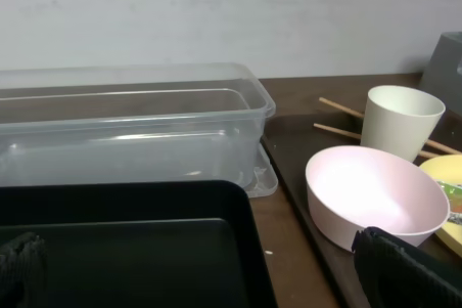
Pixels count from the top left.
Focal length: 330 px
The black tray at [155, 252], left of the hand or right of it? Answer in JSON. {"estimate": "left"}
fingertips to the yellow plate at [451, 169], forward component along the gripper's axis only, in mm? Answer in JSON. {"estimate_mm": 249}
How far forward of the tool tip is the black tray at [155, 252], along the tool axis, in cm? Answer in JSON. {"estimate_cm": 14.3}
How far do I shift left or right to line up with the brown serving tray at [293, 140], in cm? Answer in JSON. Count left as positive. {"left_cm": -12.8}
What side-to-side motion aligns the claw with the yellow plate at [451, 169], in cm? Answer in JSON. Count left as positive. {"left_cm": -29.0}
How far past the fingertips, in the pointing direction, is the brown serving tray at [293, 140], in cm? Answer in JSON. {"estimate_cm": 32.4}
